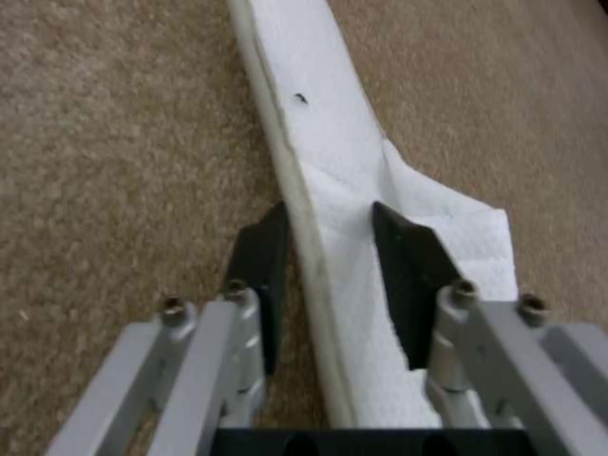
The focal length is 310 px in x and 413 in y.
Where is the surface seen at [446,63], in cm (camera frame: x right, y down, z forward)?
(12.4, -10.7, 26.4)

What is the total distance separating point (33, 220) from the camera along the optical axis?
0.093m

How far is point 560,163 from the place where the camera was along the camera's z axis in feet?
1.102

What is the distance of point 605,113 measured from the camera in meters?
0.521

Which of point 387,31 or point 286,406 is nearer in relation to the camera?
point 286,406

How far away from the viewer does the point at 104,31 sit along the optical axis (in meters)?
0.122

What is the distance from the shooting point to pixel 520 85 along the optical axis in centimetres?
34.4

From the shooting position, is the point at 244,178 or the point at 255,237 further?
the point at 244,178

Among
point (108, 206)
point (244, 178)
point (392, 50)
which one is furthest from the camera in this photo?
point (392, 50)

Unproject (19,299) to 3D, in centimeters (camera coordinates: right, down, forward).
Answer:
(-8.1, 1.6, 8.7)

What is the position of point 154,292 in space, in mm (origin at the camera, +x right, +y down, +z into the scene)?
(-51, 17, 105)

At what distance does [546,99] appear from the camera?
378 mm

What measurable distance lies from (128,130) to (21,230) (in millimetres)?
42

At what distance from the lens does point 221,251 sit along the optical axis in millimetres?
122

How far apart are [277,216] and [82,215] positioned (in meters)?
0.064

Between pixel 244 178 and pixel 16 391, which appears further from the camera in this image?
pixel 244 178

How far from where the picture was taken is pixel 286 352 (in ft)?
0.421

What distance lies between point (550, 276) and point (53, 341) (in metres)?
0.312

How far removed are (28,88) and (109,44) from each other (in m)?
0.031

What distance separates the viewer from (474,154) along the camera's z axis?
0.788ft

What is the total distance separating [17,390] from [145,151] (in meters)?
0.067

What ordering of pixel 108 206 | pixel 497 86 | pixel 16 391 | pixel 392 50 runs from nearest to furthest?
pixel 16 391, pixel 108 206, pixel 392 50, pixel 497 86

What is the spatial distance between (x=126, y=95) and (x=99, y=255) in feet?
0.163
